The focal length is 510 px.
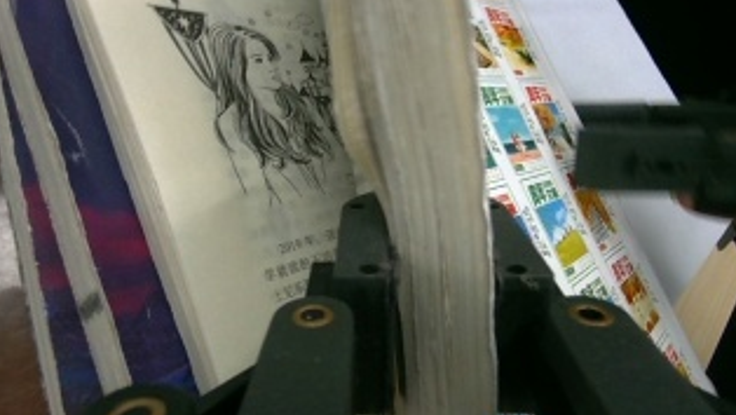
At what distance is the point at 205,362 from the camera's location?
9.5 centimetres

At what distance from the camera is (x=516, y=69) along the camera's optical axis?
0.208 metres

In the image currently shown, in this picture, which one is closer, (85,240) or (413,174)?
(413,174)

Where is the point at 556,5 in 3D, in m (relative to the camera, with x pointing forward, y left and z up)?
(0.330, -0.125, 0.133)

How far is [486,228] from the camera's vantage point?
0.081 meters

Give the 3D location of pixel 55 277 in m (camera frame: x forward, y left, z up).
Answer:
(0.111, 0.067, -0.015)

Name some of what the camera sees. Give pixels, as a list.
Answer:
- woman (247,94)

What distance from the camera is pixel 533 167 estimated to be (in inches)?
7.28

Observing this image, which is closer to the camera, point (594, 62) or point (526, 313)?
point (526, 313)

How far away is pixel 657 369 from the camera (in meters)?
0.060

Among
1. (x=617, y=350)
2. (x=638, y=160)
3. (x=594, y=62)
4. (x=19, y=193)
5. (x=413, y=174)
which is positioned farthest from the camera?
(x=594, y=62)

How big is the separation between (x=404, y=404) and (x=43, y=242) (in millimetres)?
84

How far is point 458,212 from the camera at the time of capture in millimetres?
83

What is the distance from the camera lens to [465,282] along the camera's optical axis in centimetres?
8.1

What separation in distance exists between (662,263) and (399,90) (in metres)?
0.263

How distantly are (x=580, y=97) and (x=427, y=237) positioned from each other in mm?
253

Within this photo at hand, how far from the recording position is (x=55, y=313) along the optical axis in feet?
0.358

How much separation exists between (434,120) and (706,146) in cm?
14.2
